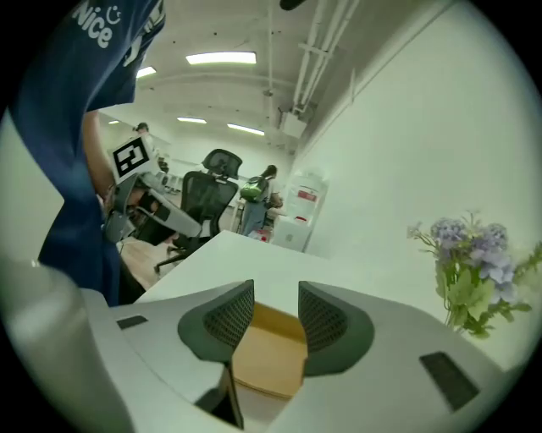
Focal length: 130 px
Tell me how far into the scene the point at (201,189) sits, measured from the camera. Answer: 89.6cm
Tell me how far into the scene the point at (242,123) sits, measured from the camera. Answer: 367.6cm
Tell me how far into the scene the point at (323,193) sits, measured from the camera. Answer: 109.1cm
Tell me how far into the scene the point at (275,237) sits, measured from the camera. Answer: 109.8cm
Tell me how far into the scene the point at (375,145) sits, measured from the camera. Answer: 51.7cm
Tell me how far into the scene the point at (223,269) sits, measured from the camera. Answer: 33.6cm
